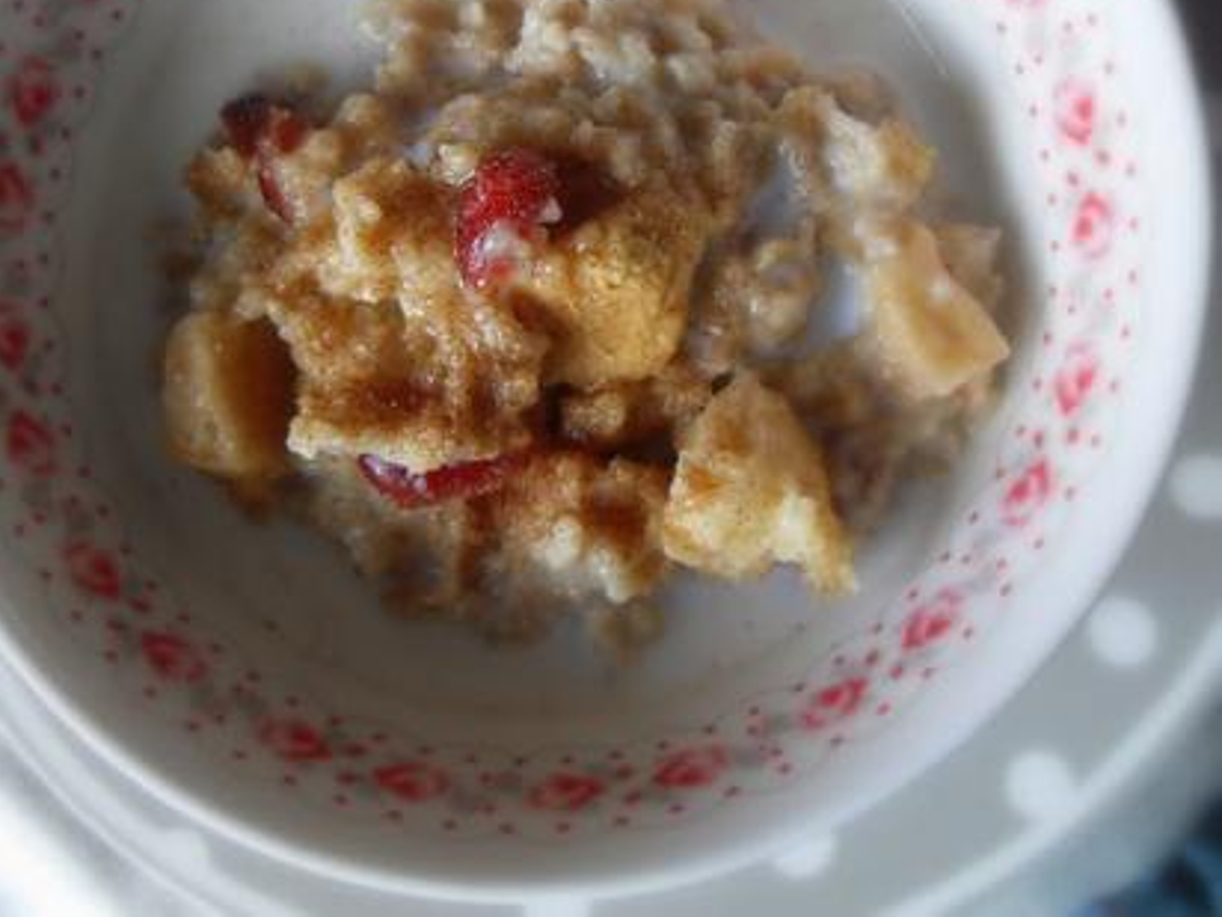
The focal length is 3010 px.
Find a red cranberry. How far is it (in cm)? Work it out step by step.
Pixel: (502, 212)
Endpoints: (467, 283), (538, 152)
Size in the image = √((538 − 467)² + (283 − 152)²) = 149 px
Physical size ≈ 1.5 cm
Depth = focal length × physical size / size in the image = 3010 × 1.5 / 149 = 30.3 cm
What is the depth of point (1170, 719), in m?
0.327
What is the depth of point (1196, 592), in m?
0.328
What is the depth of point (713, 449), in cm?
30.9
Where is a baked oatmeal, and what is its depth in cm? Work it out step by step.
Pixel: (579, 289)
Endpoints: (194, 289), (995, 289)
Size in the image = 995 − 194 = 801 px
Physical size ≈ 8.5 cm
Depth = focal length × physical size / size in the image = 3010 × 8.5 / 801 = 31.9 cm
